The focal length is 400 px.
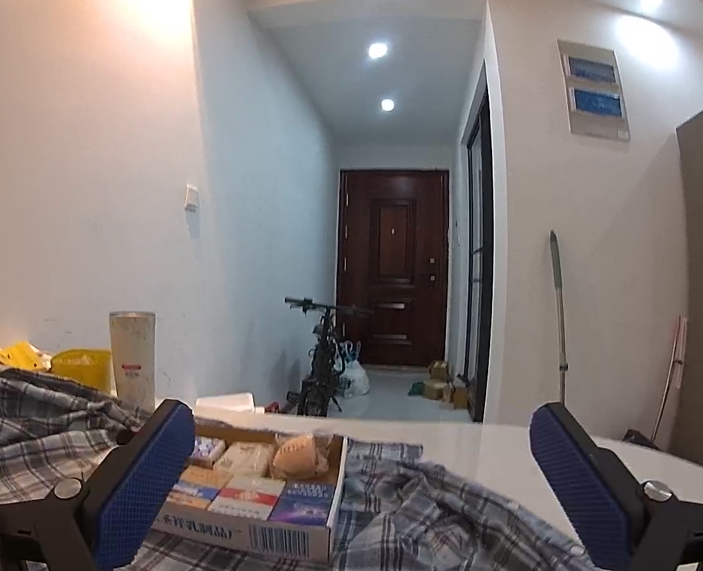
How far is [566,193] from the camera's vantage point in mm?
1485

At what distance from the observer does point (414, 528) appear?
0.954 ft

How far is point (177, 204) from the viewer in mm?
1406

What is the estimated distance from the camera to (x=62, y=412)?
0.422 m

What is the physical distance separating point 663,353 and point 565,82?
132.2cm

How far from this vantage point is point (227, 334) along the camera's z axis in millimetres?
1890

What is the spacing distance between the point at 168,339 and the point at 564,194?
1.698 m

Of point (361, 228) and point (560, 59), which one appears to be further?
point (361, 228)

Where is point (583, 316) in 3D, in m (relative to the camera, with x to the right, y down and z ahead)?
(0.970, 0.131, 1.464)

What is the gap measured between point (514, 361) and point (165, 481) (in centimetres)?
161.4

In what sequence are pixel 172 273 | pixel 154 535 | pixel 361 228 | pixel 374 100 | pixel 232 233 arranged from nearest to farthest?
pixel 154 535, pixel 172 273, pixel 232 233, pixel 374 100, pixel 361 228

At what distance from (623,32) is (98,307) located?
2595mm

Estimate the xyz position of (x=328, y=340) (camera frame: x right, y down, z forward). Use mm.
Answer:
(-157, 367, 2661)

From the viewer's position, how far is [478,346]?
104.30 inches

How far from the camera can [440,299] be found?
4.246 meters

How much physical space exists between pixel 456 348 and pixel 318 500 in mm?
3434

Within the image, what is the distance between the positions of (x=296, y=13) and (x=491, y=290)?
2.068 meters

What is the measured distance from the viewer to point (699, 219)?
126.9 cm

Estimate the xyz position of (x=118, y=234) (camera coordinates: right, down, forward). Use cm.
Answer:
(-72.5, -15.9, 108.3)

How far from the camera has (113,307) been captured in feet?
3.525

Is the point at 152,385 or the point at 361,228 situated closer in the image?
the point at 152,385

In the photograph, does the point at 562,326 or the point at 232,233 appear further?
the point at 232,233

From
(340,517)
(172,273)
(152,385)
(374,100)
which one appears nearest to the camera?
(340,517)
